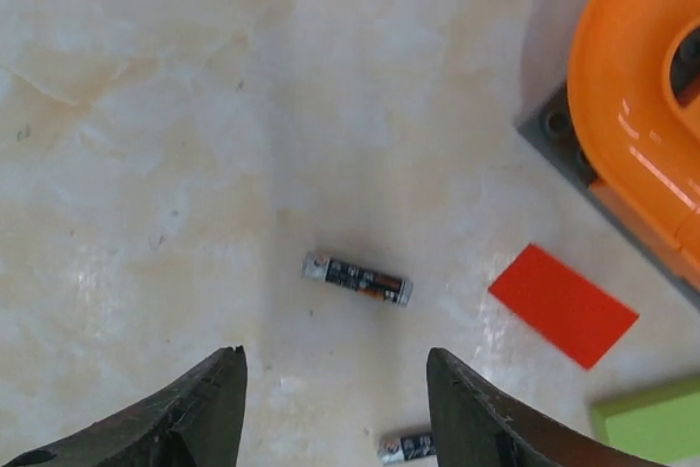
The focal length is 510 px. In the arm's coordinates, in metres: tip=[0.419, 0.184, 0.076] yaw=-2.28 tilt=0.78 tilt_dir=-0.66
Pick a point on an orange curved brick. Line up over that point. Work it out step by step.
Orange curved brick: at (697, 154)
Going straight down, the gripper lands at: (341, 326)
Offset right in the image: about 0.117 m
Offset up in the image: about 0.063 m
Image right, in the arm's axes = (cos(yaw), sin(yaw)) = (cos(-2.28), sin(-2.28)) = (-0.651, -0.759)
Image up, in the arm's axes = (-sin(yaw), cos(yaw)) = (0.759, -0.651)
Move = offset right * image right + offset up * image up = 0.117 * (-0.651, -0.759) + 0.063 * (0.759, -0.651) = (-0.028, -0.130) m
Target = tip + move = (0.419, 0.184) + (-0.028, -0.130) = (0.391, 0.054) m
Distance to move = sqrt((-0.028)^2 + (-0.130)^2) = 0.133 m
Lined up before the move (within 0.02 m)? 0.133 >= 0.02, so no
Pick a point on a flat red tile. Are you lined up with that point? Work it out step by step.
Flat red tile: at (563, 305)
Going straight down, the gripper lands at: (341, 326)
Offset right in the image: about 0.081 m
Offset up in the image: about 0.012 m
Image right, in the arm's axes = (cos(yaw), sin(yaw)) = (cos(-2.28), sin(-2.28)) = (-0.651, -0.759)
Image up, in the arm's axes = (-sin(yaw), cos(yaw)) = (0.759, -0.651)
Move = offset right * image right + offset up * image up = 0.081 * (-0.651, -0.759) + 0.012 * (0.759, -0.651) = (-0.044, -0.069) m
Target = tip + move = (0.419, 0.184) + (-0.044, -0.069) = (0.375, 0.115) m
Distance to move = sqrt((-0.044)^2 + (-0.069)^2) = 0.082 m
Lined up (within 0.02 m)? 0.082 >= 0.02, so no
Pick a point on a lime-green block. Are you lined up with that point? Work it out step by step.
Lime-green block: at (667, 418)
Going straight down, the gripper lands at: (341, 326)
Offset right in the image: about 0.126 m
Offset up in the image: about -0.032 m
Image right, in the arm's axes = (cos(yaw), sin(yaw)) = (cos(-2.28), sin(-2.28)) = (-0.651, -0.759)
Image up, in the arm's axes = (-sin(yaw), cos(yaw)) = (0.759, -0.651)
Move = offset right * image right + offset up * image up = 0.126 * (-0.651, -0.759) + (-0.032) * (0.759, -0.651) = (-0.106, -0.075) m
Target = tip + move = (0.419, 0.184) + (-0.106, -0.075) = (0.313, 0.109) m
Distance to move = sqrt((-0.106)^2 + (-0.075)^2) = 0.130 m
Lined up (within 0.02 m)? 0.130 >= 0.02, so no
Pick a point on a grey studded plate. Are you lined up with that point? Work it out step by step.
Grey studded plate: at (554, 119)
Going straight down, the gripper lands at: (341, 326)
Offset right in the image: about 0.075 m
Offset up in the image: about 0.078 m
Image right, in the arm's axes = (cos(yaw), sin(yaw)) = (cos(-2.28), sin(-2.28)) = (-0.651, -0.759)
Image up, in the arm's axes = (-sin(yaw), cos(yaw)) = (0.759, -0.651)
Move = offset right * image right + offset up * image up = 0.075 * (-0.651, -0.759) + 0.078 * (0.759, -0.651) = (0.010, -0.108) m
Target = tip + move = (0.419, 0.184) + (0.010, -0.108) = (0.429, 0.076) m
Distance to move = sqrt(0.010^2 + (-0.108)^2) = 0.108 m
Lined up (within 0.02 m)? 0.108 >= 0.02, so no
